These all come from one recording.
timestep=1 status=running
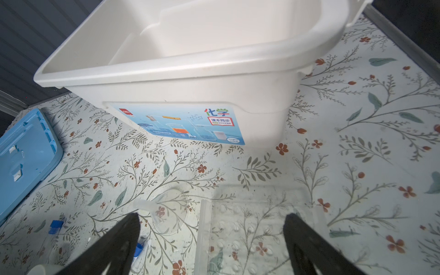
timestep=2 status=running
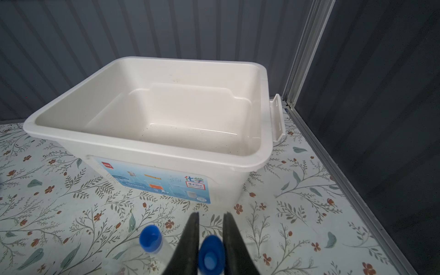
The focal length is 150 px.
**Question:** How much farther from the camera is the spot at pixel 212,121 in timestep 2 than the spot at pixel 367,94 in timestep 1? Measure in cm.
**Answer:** 17.9 cm

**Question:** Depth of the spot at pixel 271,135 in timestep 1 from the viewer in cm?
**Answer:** 19.1 cm

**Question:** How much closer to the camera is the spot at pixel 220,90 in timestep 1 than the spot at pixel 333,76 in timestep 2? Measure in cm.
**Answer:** 25.4 cm

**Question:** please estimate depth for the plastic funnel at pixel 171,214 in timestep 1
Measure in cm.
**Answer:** 23.6 cm

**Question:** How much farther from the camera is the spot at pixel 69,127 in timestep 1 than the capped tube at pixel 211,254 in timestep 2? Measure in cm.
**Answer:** 36.5 cm

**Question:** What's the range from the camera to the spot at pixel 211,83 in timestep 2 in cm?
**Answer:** 34.2 cm

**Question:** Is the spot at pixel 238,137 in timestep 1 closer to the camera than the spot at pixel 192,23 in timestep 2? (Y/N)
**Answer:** Y

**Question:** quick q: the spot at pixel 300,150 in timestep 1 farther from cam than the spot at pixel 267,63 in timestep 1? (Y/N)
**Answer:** Y

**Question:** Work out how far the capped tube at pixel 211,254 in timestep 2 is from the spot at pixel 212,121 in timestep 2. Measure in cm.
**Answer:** 34.0 cm

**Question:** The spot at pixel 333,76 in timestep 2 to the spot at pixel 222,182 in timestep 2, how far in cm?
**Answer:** 39.2 cm

